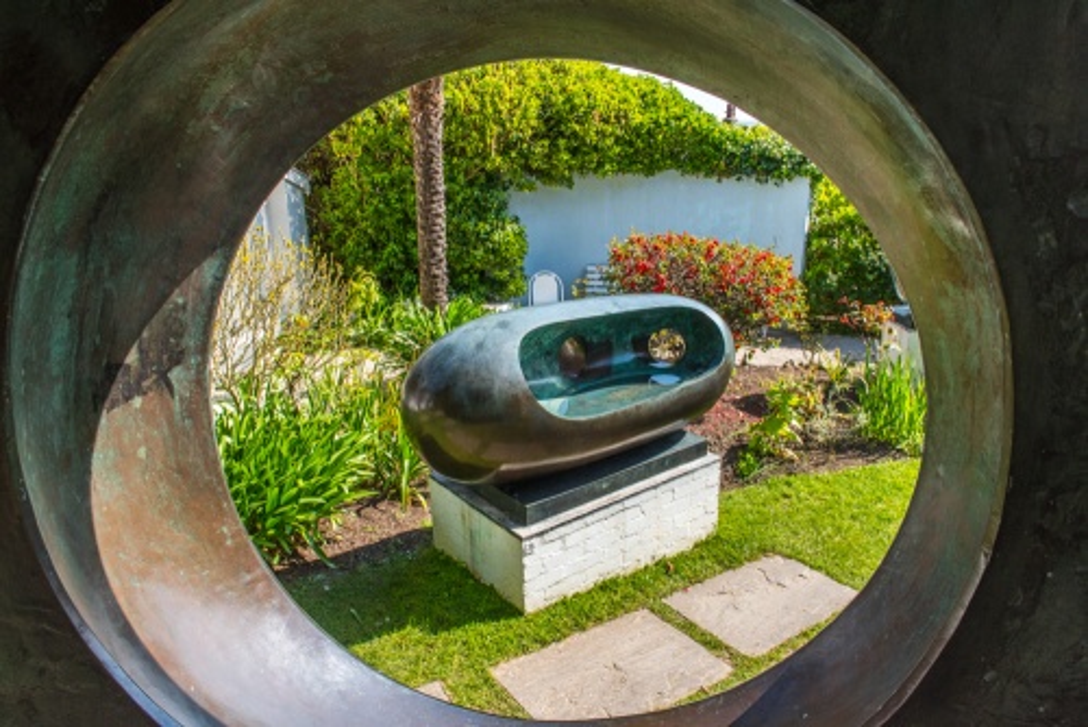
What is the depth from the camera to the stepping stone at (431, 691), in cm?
330.9
